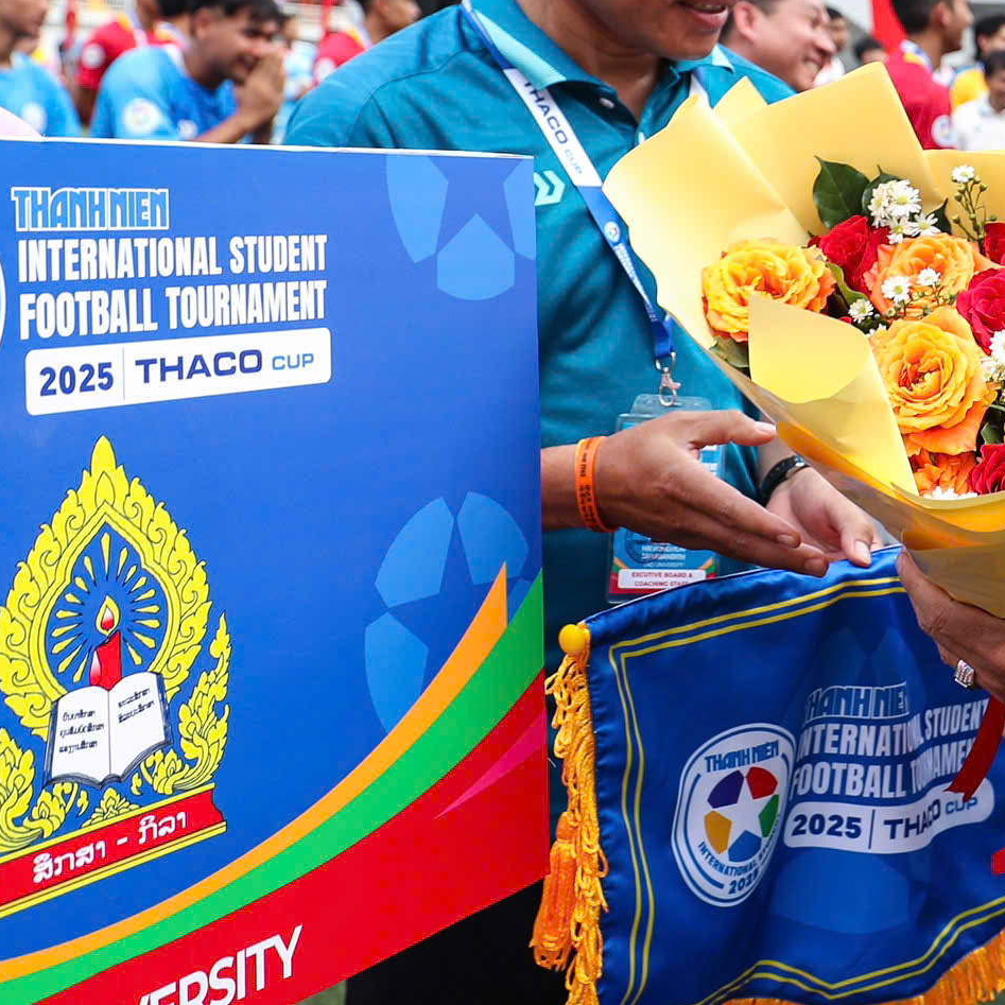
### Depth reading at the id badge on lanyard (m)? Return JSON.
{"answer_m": 1.55}

